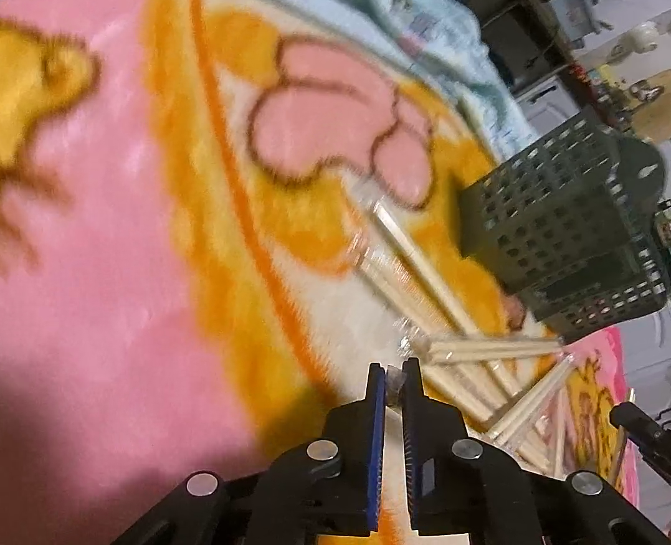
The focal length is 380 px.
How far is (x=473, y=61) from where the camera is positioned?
0.351 metres

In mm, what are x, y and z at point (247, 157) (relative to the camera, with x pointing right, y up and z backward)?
(-39, 50, -160)

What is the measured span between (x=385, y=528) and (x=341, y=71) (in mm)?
268

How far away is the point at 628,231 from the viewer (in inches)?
7.78

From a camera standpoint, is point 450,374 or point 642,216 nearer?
point 450,374

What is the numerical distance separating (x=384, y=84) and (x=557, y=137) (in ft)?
0.460

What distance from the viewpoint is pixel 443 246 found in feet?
0.773

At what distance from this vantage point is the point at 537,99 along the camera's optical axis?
1.266 m

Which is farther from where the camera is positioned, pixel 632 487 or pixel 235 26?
pixel 632 487

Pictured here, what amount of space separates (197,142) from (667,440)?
33.2 centimetres

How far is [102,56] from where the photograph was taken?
0.409 ft

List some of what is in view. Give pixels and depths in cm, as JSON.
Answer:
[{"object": "caddy", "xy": [569, 225], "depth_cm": 21.1}, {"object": "light blue crumpled cloth", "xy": [364, 7], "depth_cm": 29.7}]

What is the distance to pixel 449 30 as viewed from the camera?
33.1 cm

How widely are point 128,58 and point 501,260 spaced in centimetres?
25.8

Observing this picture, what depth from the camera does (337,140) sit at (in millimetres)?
206

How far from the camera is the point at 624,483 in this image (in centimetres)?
34.3

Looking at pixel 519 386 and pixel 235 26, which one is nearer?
pixel 235 26

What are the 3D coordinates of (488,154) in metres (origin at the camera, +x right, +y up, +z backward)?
(0.157, 0.125, -0.367)
